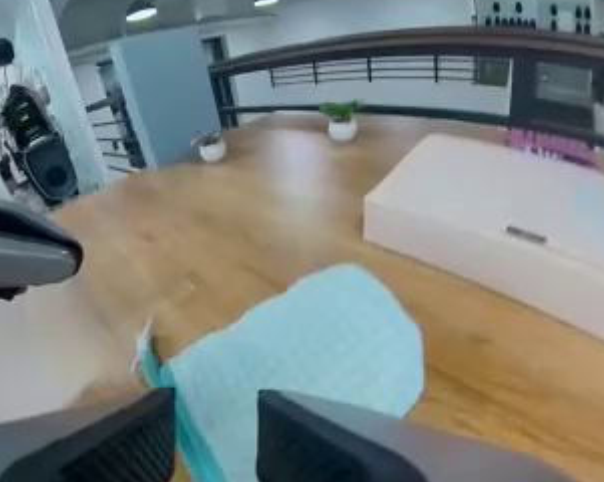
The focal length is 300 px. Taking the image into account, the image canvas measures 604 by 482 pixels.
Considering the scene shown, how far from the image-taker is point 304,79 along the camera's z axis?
704.4cm

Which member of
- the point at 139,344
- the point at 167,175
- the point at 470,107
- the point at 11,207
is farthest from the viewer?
the point at 470,107

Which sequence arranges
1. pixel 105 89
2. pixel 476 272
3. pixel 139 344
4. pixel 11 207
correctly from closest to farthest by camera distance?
pixel 11 207, pixel 139 344, pixel 476 272, pixel 105 89

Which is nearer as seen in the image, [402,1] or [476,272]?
[476,272]

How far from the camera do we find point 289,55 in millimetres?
1019

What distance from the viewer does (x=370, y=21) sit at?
551.2 centimetres

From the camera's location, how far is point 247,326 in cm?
24.7

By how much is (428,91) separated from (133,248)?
6.771 m

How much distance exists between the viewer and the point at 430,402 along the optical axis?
0.676 feet

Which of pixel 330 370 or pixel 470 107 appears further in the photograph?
pixel 470 107

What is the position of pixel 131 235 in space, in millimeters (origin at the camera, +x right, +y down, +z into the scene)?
(-270, -8, 431)

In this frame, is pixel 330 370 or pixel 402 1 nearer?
pixel 330 370

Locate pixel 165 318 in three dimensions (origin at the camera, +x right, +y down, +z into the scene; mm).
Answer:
(-137, 81, 284)

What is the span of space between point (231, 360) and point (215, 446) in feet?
0.217

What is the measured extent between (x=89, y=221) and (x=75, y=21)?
18.131 ft

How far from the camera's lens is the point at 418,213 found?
303mm

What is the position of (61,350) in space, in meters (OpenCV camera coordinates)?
(-0.248, 0.121, 0.245)

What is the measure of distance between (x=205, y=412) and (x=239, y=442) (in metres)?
0.034

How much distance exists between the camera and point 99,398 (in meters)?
0.206

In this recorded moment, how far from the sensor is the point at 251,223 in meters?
0.424

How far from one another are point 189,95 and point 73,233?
0.475 m

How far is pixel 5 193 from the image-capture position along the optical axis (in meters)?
1.931

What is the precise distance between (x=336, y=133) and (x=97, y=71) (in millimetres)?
6075
